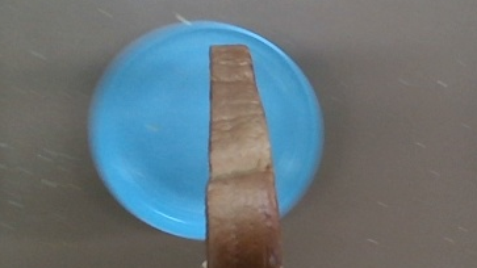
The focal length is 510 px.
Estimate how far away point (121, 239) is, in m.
0.492
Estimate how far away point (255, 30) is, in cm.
46.1
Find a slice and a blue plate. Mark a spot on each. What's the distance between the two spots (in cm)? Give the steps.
Slice: at (241, 201), depth ≈ 12.8 cm
Blue plate: at (150, 107), depth ≈ 45.6 cm
Difference in the image plane ≈ 10.9 cm
Depth difference = 45.6 - 12.8 = 32.8 cm
Straight-line distance = √(difference in the image plane² + depth difference²) = √(10.9² + 32.8²) = 34.6 cm
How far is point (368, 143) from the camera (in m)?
0.502
